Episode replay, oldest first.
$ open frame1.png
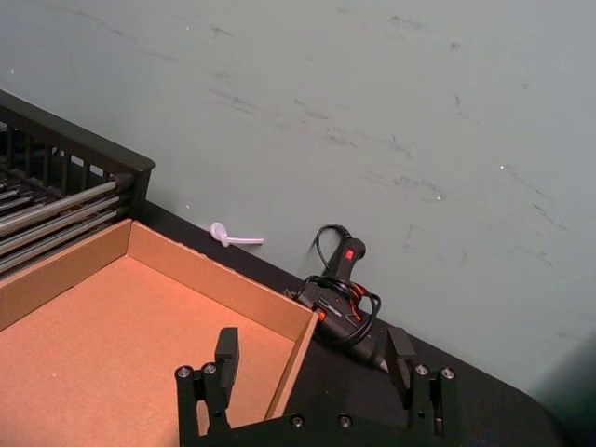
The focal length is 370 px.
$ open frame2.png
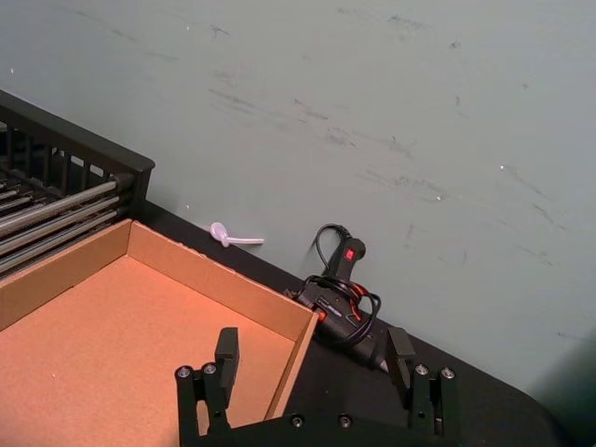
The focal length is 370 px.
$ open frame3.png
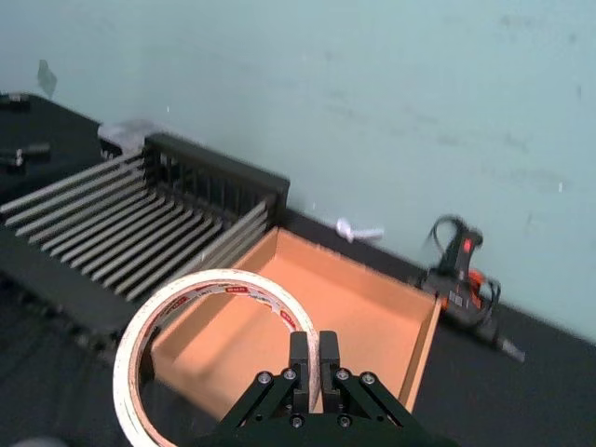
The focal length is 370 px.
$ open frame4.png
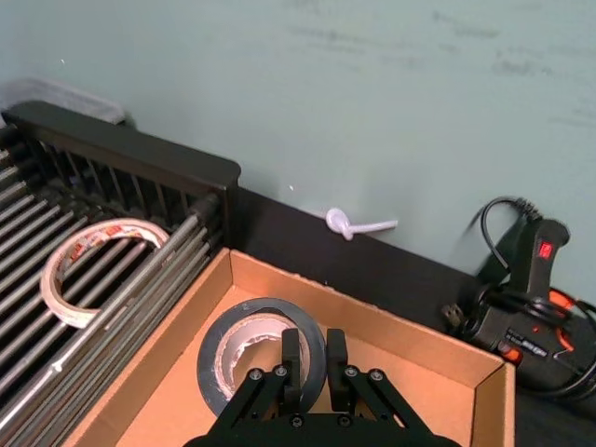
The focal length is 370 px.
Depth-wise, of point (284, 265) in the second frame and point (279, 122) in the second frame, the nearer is point (279, 122) in the second frame.
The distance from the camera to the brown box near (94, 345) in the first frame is 10.5 in.
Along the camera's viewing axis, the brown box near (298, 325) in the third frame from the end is 13.3 in out.
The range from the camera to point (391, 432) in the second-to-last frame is 4.5 in.
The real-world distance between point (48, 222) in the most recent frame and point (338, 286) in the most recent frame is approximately 10.4 in.
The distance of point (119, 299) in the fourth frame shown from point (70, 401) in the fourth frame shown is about 2.1 in.
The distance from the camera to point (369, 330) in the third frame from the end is 13.4 in.
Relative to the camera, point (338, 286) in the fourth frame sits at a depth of 12.0 in.
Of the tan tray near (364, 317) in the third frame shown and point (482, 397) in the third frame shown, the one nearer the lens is point (482, 397) in the third frame shown.
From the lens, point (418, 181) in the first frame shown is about 14.4 in away.
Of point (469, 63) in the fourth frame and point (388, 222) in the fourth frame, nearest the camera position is point (469, 63) in the fourth frame.
